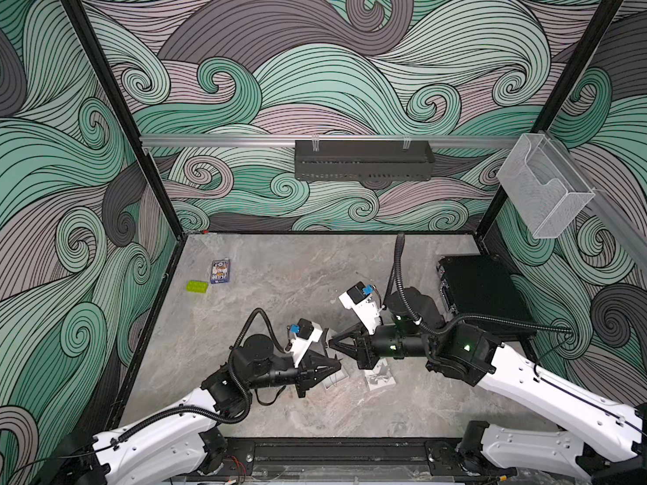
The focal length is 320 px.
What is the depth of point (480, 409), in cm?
82.4
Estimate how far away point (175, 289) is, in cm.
106.8
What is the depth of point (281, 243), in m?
1.21
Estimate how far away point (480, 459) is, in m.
0.64
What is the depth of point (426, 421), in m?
0.81
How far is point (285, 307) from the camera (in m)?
1.02
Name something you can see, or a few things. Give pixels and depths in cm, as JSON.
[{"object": "right black corner post", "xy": [489, 214], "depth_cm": 118.8}, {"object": "green toy building brick", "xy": [192, 286], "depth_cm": 105.4}, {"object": "blue playing card box", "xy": [220, 268], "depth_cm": 110.5}]
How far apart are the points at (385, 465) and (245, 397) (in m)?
0.40
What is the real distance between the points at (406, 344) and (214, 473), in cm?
54.6
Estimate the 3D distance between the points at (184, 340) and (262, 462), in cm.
40.7
